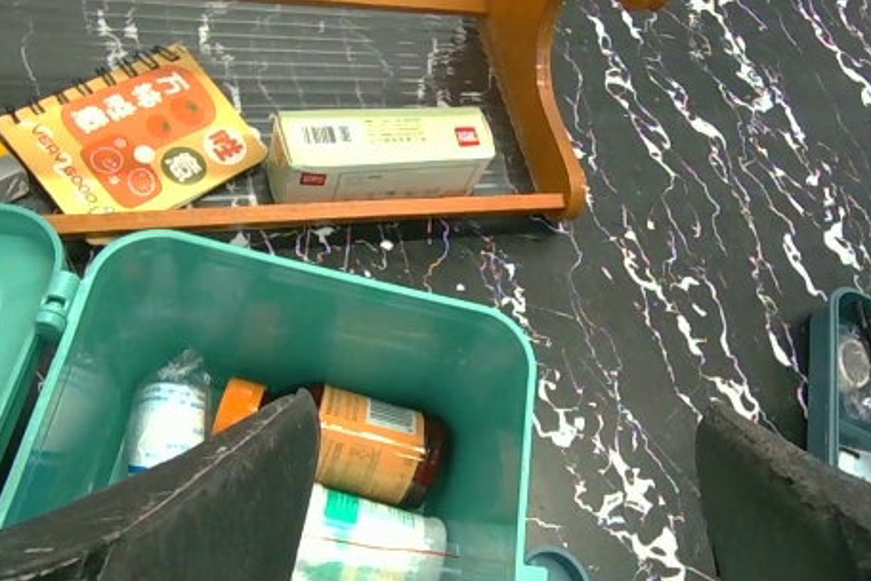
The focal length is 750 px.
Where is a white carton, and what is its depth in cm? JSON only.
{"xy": [358, 153], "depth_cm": 37.9}
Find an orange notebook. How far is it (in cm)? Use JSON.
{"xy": [140, 138], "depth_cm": 38.3}
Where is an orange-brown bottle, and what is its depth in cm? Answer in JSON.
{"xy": [382, 446], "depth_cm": 32.3}
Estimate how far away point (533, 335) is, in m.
0.440
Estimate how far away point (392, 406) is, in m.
0.341
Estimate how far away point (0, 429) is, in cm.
21.8
